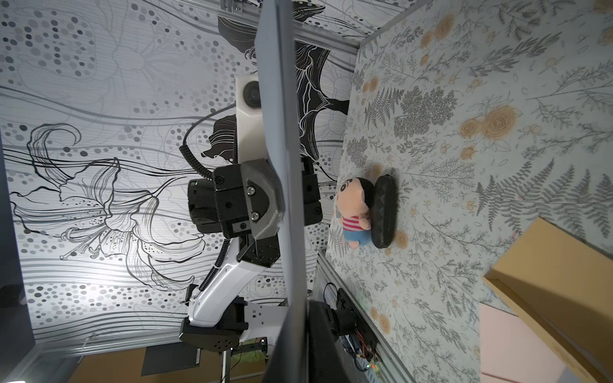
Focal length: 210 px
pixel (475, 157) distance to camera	34.5 centimetres
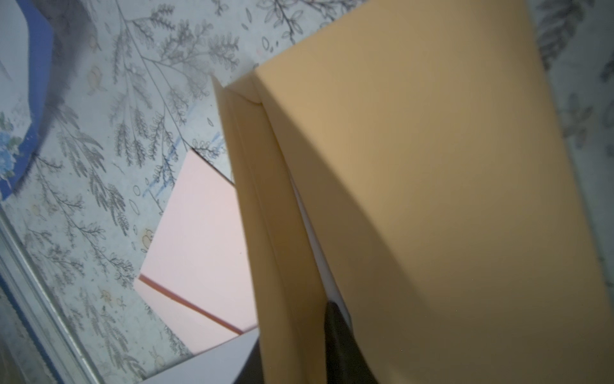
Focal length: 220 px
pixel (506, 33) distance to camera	6.8 centimetres
